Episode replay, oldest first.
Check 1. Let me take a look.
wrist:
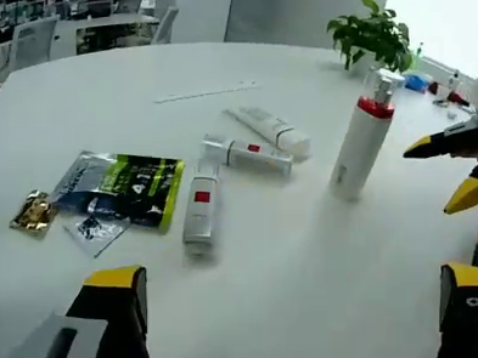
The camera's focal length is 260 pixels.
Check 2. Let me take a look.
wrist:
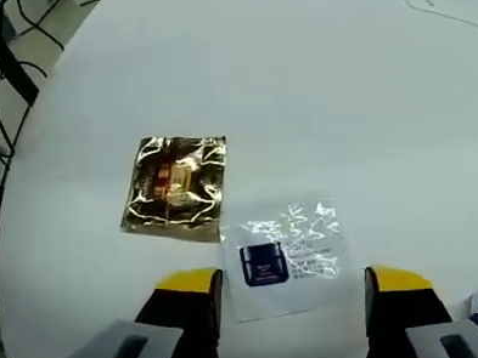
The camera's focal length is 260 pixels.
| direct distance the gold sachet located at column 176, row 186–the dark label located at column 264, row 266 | 70 mm |
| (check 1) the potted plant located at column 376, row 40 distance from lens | 799 mm |
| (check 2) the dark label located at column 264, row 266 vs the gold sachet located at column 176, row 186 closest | The dark label |
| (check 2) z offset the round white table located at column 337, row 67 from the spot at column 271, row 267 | 47 mm |
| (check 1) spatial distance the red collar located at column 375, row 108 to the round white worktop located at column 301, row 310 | 216 mm |
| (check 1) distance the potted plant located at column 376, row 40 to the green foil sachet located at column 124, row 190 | 1004 mm |
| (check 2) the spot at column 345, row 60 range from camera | 180 mm |
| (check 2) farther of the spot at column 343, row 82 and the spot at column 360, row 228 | The spot at column 343, row 82 |
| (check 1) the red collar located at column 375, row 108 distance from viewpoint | 238 mm |
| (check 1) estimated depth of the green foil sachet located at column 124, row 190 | 282 mm |
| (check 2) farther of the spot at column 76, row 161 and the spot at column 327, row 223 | The spot at column 76, row 161 |
